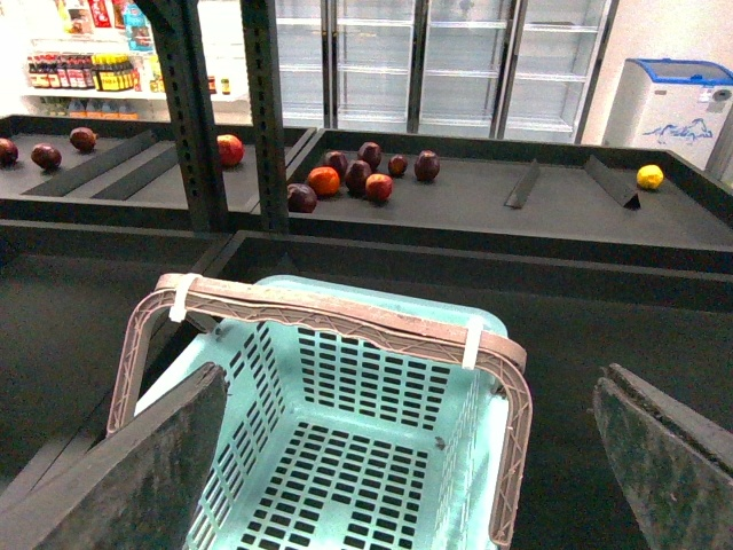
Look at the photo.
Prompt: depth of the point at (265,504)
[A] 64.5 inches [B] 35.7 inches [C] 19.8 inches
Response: [C] 19.8 inches

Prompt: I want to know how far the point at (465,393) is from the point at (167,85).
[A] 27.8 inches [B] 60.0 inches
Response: [A] 27.8 inches

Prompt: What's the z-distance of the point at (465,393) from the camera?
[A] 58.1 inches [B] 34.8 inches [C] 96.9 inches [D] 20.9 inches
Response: [D] 20.9 inches

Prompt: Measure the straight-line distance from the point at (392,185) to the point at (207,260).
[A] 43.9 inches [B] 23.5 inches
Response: [B] 23.5 inches

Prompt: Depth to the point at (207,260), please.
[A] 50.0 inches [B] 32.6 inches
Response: [B] 32.6 inches

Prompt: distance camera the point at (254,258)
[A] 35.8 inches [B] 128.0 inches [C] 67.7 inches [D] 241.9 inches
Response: [A] 35.8 inches

